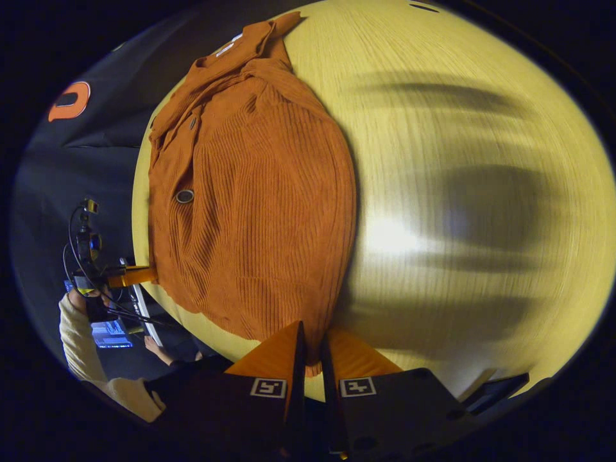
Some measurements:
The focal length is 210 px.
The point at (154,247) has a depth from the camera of 313mm.
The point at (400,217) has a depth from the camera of 107mm.
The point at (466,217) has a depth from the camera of 85mm.
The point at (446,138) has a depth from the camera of 87mm.
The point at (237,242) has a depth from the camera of 160mm.
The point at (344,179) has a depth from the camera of 112mm.
